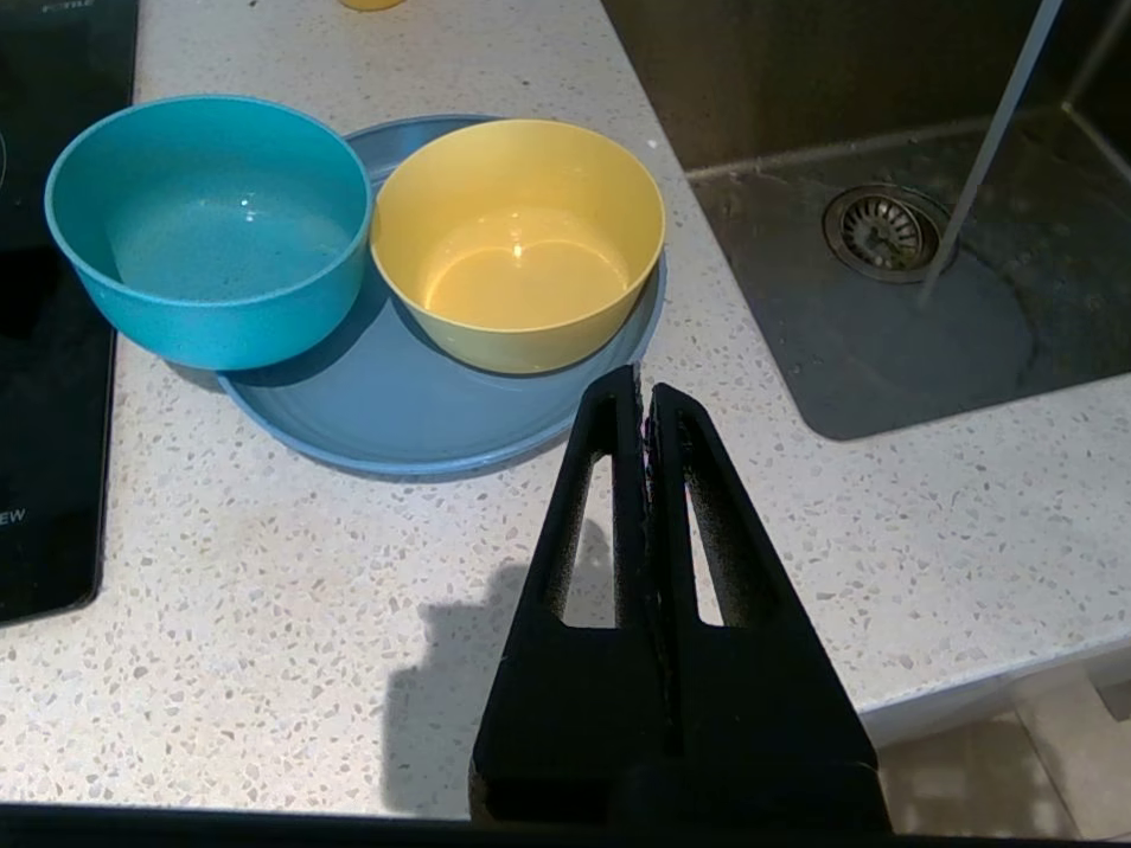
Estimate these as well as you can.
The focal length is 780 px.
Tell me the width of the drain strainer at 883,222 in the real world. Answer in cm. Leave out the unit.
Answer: 9.5
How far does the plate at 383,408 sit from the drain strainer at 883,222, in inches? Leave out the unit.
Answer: 20.3
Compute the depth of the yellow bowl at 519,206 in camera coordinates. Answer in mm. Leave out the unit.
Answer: 362
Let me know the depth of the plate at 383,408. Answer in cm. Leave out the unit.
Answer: 32.1
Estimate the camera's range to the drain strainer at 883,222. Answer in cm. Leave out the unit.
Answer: 66.0
